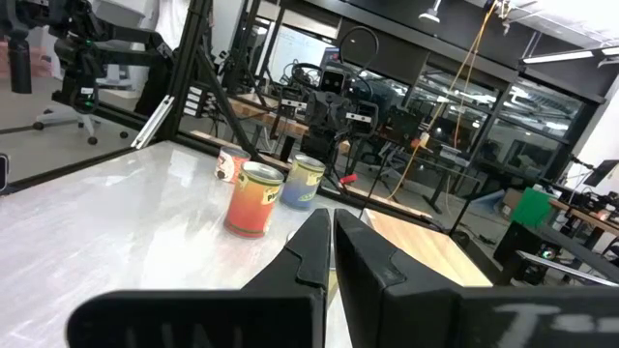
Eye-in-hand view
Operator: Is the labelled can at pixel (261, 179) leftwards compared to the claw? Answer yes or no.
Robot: yes
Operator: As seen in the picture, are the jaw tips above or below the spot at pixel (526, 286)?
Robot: In the picture, the jaw tips are above the spot at pixel (526, 286).
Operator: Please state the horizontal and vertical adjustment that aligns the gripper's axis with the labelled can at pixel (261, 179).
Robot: It's 0.077 metres to the left and 0.104 metres down.
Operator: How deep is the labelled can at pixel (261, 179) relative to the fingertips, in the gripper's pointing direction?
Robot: 0.316 metres ahead.
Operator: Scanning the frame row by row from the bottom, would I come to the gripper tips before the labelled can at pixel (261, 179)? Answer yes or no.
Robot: Yes.
